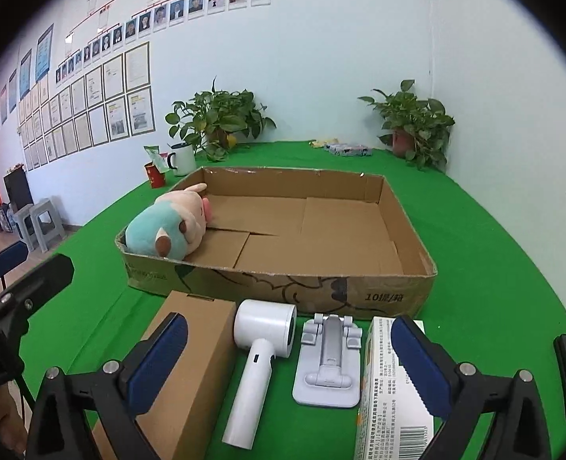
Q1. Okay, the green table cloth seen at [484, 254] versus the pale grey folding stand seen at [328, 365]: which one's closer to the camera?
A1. The pale grey folding stand

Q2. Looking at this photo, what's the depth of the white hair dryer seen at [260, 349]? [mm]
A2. Around 203 millimeters

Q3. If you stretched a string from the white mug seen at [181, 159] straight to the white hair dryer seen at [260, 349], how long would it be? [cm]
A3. Around 75.7 centimeters

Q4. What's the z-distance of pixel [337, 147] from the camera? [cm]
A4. Around 98.8 centimeters

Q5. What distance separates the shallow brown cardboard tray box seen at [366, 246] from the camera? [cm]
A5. Around 39.8 centimeters

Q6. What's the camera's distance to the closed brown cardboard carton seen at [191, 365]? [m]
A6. Around 0.168 meters

